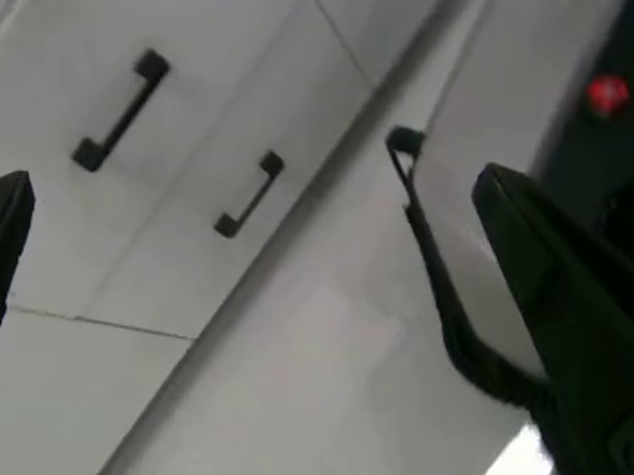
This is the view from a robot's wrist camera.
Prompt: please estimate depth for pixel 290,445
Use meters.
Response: That's 0.707 meters.

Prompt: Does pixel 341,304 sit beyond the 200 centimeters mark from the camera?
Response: No.

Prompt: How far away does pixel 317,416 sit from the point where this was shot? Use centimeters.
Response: About 70.8 centimeters from the camera.

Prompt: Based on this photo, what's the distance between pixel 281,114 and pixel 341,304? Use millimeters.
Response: Estimated: 275 millimeters.

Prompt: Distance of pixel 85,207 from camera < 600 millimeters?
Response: Yes.

